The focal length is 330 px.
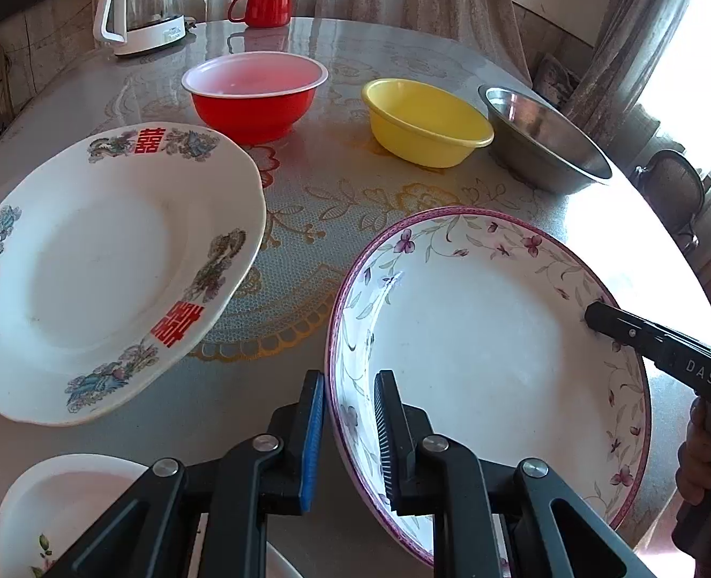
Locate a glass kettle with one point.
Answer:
(142,9)

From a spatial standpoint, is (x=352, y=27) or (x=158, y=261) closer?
(x=158, y=261)

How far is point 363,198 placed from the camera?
0.22 metres

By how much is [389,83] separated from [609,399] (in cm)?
30.4

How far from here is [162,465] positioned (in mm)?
62

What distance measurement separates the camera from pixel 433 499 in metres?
0.06

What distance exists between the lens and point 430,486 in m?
0.07

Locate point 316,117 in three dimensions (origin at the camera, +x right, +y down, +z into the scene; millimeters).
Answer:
(-35, -157, 273)

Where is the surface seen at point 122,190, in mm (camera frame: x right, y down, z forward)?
(-150, -64, 168)

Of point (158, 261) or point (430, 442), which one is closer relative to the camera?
point (430, 442)

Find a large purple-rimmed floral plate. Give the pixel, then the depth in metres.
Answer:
(485, 347), 0.164 metres

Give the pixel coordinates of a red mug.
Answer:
[266,7]

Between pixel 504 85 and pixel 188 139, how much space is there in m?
0.59

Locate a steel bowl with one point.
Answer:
[539,143]

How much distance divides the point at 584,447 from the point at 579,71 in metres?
2.95

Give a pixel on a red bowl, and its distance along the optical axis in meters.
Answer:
(255, 95), 0.180 meters

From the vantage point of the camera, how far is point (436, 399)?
0.472 feet

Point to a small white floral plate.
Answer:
[83, 513]

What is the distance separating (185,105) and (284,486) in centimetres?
33.8

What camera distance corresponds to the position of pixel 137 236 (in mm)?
158

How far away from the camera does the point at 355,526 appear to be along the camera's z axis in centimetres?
11.0

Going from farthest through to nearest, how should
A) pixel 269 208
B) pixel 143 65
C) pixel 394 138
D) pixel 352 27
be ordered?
pixel 352 27 > pixel 143 65 > pixel 394 138 > pixel 269 208

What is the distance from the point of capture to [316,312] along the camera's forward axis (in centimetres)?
16.3
